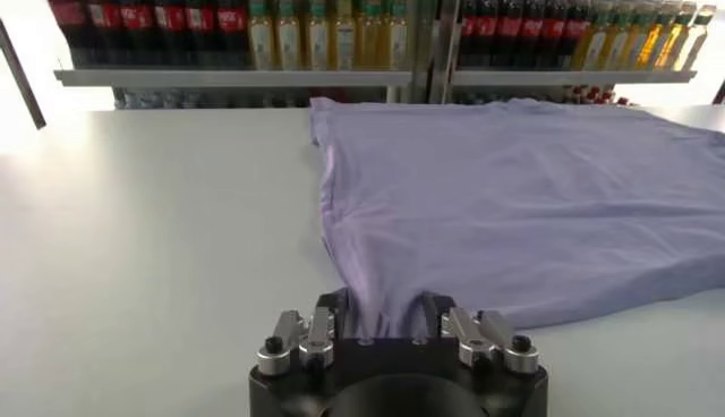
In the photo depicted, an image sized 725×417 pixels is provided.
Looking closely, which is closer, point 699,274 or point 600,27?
point 699,274

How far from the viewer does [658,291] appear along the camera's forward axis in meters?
0.28

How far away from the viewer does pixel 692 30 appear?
3.725ft

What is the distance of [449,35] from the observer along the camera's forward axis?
910 mm

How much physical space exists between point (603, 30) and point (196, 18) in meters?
1.09

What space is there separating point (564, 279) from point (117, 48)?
1028mm

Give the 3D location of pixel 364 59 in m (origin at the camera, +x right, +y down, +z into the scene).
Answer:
(-0.005, -0.407, 0.990)

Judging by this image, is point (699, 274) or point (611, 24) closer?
point (699, 274)

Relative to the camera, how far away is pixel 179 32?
0.86m

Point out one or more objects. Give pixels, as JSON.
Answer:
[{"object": "fabric", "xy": [521, 193]}]

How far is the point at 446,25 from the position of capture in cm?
90.5

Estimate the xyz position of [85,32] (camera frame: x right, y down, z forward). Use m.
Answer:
(-0.634, -0.406, 0.832)

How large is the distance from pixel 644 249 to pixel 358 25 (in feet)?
2.77

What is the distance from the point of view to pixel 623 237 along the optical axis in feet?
1.07

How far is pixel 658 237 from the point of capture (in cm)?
32.6

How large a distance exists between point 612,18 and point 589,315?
1.14 metres

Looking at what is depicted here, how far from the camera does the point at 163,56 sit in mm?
883
